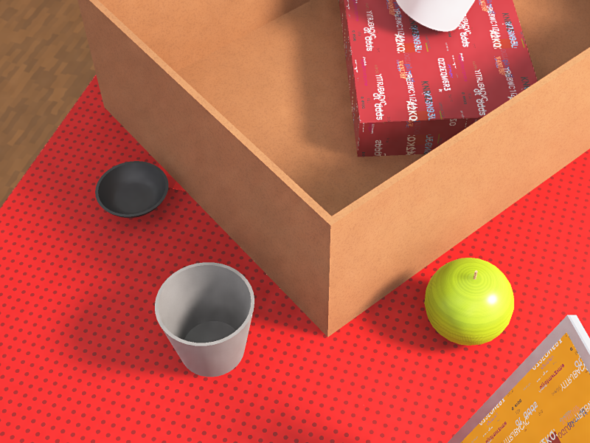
The cup at pixel (206, 316) appears at a camera distance of 34 inches.
The vector from the cup at pixel (206, 316) to the bowl at pixel (131, 189) has a length of 7 inches.
Between the point at (233, 355) and the bowl at pixel (131, 189), the greater distance from the camera belongs to the bowl at pixel (131, 189).
The depth of the point at (200, 48) exceeds that of the point at (383, 249) by 11 inches.
